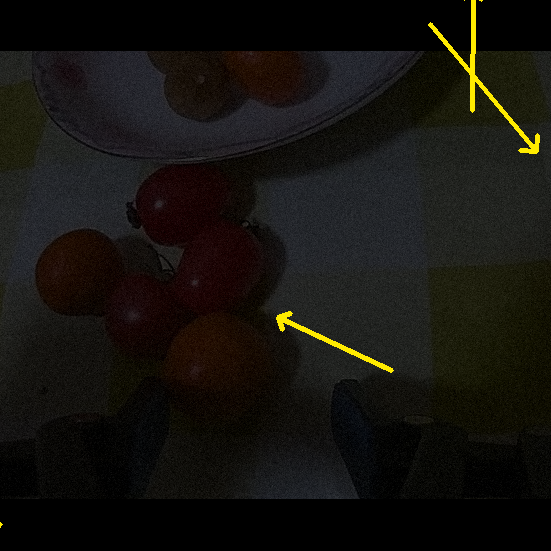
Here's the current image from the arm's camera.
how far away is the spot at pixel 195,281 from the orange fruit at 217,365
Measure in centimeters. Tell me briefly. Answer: Estimated: 3.1 centimetres.
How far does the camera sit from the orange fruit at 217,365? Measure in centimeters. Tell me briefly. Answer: About 16.3 centimetres from the camera.
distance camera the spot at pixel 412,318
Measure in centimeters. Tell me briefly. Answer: Its depth is about 18.3 centimetres.
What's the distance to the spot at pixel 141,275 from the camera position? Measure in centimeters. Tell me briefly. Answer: Estimated at 18.6 centimetres.
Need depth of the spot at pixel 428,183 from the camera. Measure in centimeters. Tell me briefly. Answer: 19.8 centimetres from the camera.
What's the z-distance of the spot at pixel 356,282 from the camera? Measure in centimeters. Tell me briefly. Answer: About 19.1 centimetres.
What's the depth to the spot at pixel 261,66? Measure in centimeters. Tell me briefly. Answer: That's 19.5 centimetres.
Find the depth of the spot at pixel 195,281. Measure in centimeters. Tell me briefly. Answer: Approximately 17.9 centimetres.
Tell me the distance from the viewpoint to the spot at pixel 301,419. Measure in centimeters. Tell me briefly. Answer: Maybe 17.8 centimetres.
